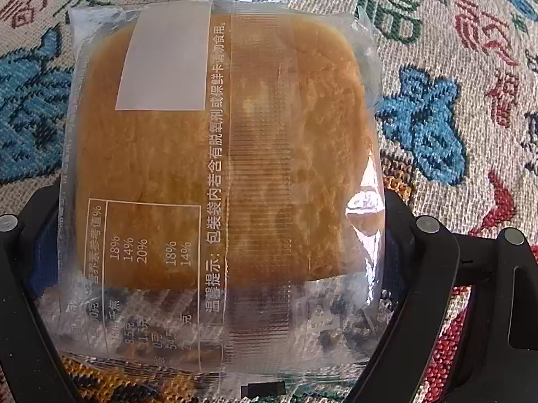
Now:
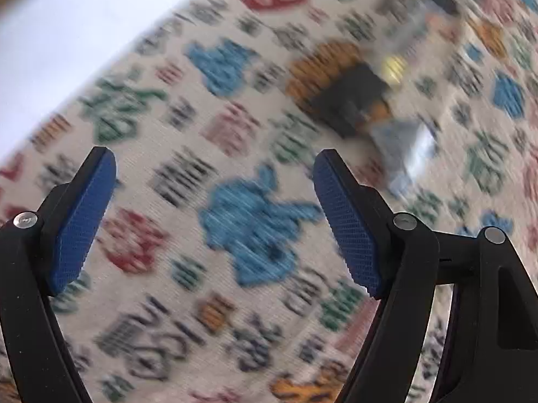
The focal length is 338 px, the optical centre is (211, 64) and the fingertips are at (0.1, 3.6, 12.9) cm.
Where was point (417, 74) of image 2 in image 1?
out of view
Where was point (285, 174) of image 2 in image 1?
[73, 36]
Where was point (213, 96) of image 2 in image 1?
out of view
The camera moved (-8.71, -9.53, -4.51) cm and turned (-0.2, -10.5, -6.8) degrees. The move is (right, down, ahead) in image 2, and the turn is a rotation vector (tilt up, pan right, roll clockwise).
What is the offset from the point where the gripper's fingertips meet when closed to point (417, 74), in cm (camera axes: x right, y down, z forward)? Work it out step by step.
In image 1: out of view, so can't triangulate
Depth by eye ≈ 24.9 cm
Right of the camera ≈ 17.5 cm
Down from the camera ≈ 0.9 cm
From the fingertips = (right, down, depth) - fingertips = (17.5, 0.9, 24.9) - (0.1, 3.6, 12.9) = (17.4, -2.7, 12.0) cm
Is that point where the fingertips would close? no
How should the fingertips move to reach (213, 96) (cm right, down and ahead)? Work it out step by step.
In image 1: out of view, so can't triangulate
Depth by eye ≈ 25.8 cm
Right of the camera = (x - centre x) × depth / focal length = (213 - 211) × 25.8 / 338 = 0.2 cm
Down from the camera = (y - centre y) × depth / focal length = (96 - 64) × 25.8 / 338 = 2.4 cm
From the fingertips = (right, down, depth) - fingertips = (0.2, 2.4, 25.8) - (0.1, 3.6, 12.9) = (0.1, -1.2, 12.9) cm
Is that point where the fingertips would close? no
